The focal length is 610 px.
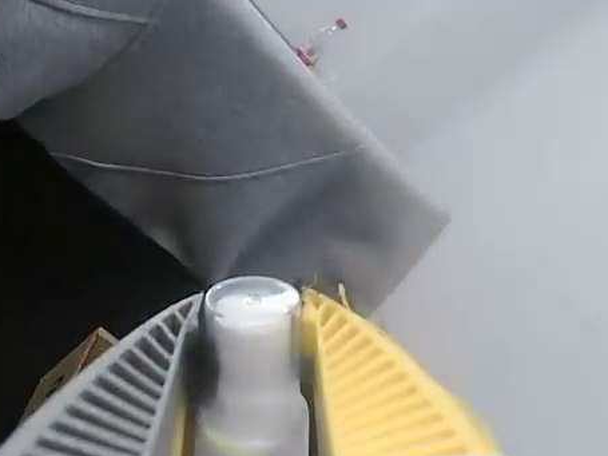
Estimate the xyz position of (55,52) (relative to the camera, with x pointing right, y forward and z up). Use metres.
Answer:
(-0.164, 0.391, 0.115)

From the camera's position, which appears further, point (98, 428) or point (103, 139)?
point (103, 139)

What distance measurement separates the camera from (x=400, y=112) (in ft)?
4.629

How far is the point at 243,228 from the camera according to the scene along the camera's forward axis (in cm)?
50.6

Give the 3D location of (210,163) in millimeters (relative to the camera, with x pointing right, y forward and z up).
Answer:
(-72, 461, 49)

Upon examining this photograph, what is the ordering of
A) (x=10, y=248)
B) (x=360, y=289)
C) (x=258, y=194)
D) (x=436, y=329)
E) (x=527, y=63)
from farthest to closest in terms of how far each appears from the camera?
(x=527, y=63), (x=436, y=329), (x=360, y=289), (x=258, y=194), (x=10, y=248)

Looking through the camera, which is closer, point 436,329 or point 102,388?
point 102,388

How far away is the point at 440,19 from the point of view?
1.504 metres

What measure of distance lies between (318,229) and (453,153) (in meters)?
0.753

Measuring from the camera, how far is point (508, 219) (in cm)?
103.9

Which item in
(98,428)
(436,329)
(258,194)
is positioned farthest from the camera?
(436,329)

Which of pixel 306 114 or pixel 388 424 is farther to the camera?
pixel 306 114

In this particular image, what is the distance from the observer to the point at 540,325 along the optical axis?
35.37 inches

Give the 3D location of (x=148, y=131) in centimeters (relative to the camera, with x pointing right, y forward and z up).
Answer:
(-11.4, 44.2, 7.1)

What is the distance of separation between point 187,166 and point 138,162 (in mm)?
37

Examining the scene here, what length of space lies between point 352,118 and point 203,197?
0.133 m

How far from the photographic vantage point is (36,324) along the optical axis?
1.243 ft

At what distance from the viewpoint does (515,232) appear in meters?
1.016

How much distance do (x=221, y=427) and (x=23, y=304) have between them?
0.304 m

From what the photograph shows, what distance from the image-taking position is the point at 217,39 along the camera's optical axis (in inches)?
15.53

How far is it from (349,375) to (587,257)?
0.904 m

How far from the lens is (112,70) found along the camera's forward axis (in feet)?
1.351

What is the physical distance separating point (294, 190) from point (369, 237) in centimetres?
10.5
